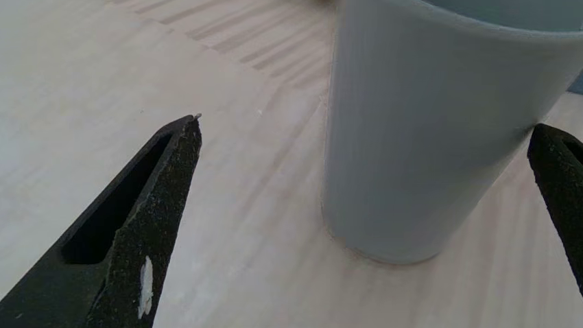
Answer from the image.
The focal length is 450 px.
Weighing the cup near (454, 103) against the spot at (471, 178) for camera distance, the nearer is the cup near (454, 103).
Judging by eye, the spot at (308, 293) is 17.3 cm from the camera.
The camera is separated from the spot at (458, 264) by 18.5 cm.
In camera coordinates, the spot at (464, 173) has a depth of 13.6 cm.
When the spot at (129, 23) and the spot at (86, 92) are compared by distance to the camera, the closer is the spot at (86, 92).
Measured from the camera, the spot at (316, 143) is 23.4 cm away.
